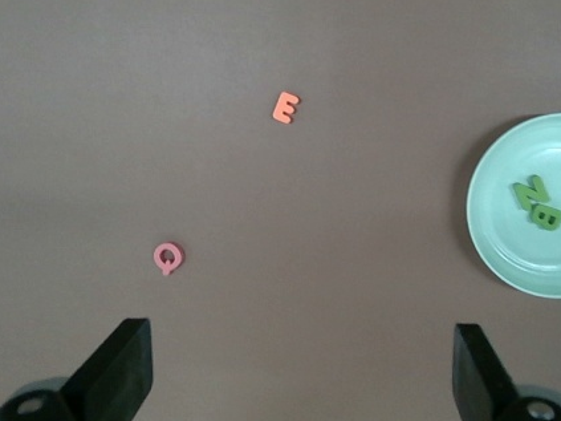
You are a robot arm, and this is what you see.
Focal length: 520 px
Input: If the gripper moves 30 cm in the direction it points, is it still short of the orange letter seen at (285, 106), or not? Answer in JSON.
Output: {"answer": true}
